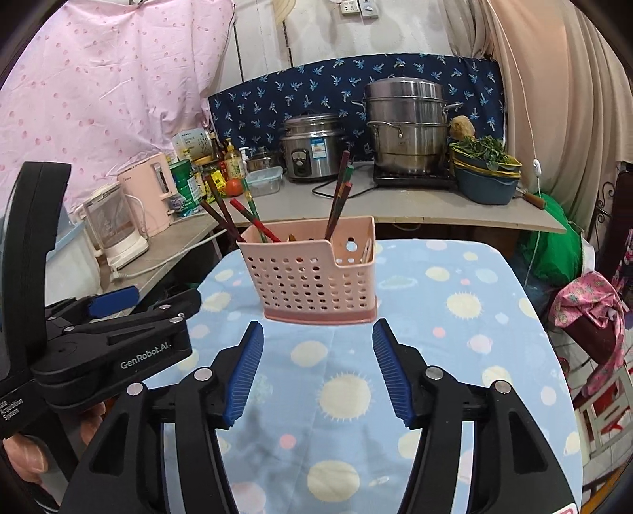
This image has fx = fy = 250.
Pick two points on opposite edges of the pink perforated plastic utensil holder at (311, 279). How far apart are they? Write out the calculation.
Actual size ≈ 15.9 cm
Edges: (305, 219), (311, 324)
Size in the image = √((311 - 305)² + (324 - 219)²) = 105 px
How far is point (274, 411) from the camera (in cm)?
25.9
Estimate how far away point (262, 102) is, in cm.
97.7
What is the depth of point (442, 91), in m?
0.55
